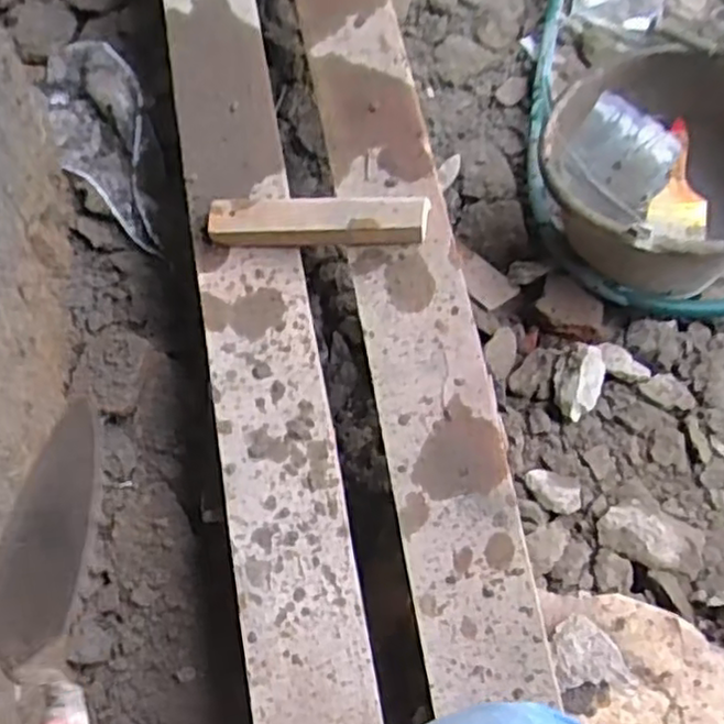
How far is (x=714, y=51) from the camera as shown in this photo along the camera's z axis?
0.88m

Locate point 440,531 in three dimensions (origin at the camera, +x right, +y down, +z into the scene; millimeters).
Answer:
(72, 157, 691)

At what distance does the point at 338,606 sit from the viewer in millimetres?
674

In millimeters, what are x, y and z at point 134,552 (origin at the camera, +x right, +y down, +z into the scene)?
(-254, 214, 833)

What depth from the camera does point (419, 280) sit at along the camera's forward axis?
785 millimetres

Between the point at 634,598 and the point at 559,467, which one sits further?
the point at 559,467

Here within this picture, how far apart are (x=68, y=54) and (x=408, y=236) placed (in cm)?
70.1

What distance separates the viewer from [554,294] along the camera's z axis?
95.6cm

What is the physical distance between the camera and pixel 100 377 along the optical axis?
892 millimetres

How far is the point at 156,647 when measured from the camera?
31.30 inches

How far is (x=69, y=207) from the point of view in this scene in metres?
1.03

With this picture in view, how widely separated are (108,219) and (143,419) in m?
0.30

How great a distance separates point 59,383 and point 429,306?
445mm

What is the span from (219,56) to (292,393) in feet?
1.45

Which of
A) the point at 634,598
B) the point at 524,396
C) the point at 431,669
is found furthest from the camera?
the point at 524,396

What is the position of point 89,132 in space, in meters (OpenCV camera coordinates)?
(-0.389, -0.323, 1.127)

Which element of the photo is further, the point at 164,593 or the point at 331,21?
the point at 331,21

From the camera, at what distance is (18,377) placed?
0.79 metres

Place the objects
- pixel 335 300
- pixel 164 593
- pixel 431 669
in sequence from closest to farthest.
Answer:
pixel 431 669
pixel 164 593
pixel 335 300

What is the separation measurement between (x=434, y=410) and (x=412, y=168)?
26.4 centimetres

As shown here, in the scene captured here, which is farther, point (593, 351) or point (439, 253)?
point (593, 351)

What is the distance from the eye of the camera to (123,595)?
0.82 m

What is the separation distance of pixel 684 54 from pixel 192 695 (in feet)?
2.90
